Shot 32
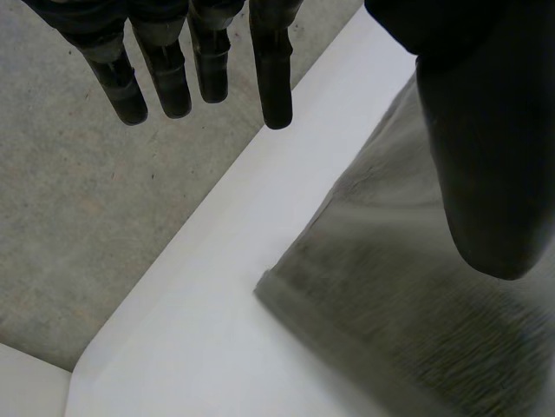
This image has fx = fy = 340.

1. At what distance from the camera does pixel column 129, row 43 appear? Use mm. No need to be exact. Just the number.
566
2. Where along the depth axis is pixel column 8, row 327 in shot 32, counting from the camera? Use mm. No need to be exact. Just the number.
552
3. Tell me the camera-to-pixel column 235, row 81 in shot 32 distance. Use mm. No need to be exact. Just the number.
657
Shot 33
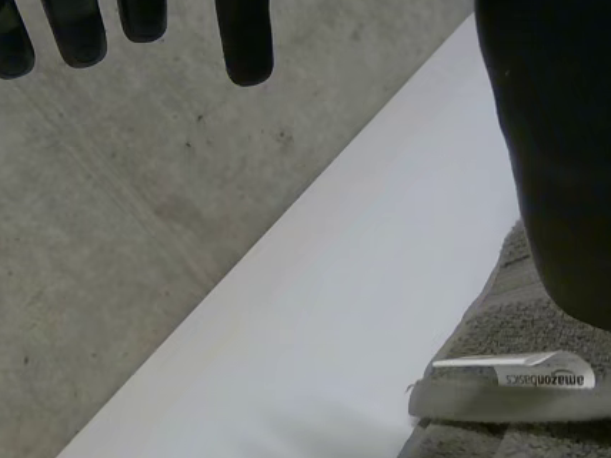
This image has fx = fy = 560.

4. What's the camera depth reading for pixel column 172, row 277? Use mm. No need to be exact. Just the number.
671
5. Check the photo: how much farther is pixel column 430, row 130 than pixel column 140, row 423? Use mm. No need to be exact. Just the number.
148
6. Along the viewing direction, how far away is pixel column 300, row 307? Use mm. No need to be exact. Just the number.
520
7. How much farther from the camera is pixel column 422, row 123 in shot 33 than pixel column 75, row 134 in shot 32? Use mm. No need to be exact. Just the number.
149
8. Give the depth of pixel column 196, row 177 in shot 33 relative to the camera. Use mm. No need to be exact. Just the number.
692
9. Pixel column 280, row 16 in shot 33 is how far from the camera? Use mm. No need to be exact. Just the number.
762
